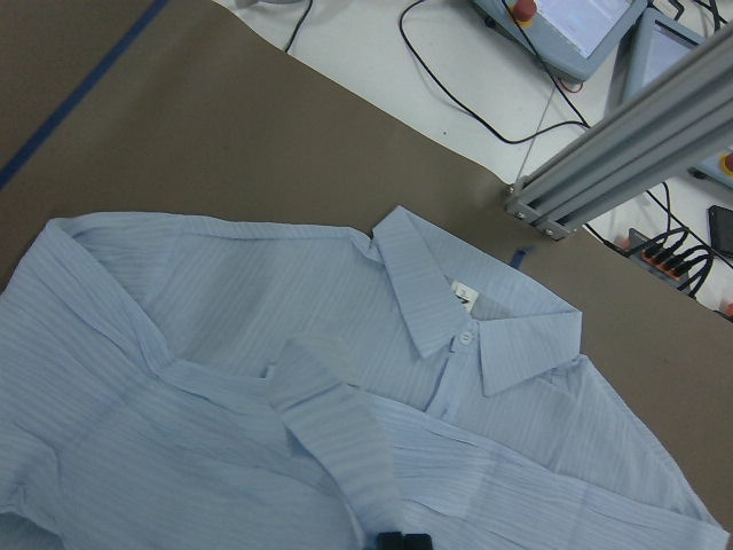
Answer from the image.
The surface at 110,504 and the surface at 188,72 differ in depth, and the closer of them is the surface at 110,504.
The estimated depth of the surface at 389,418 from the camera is 420 millimetres.
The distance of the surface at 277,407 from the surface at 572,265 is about 380 millimetres.
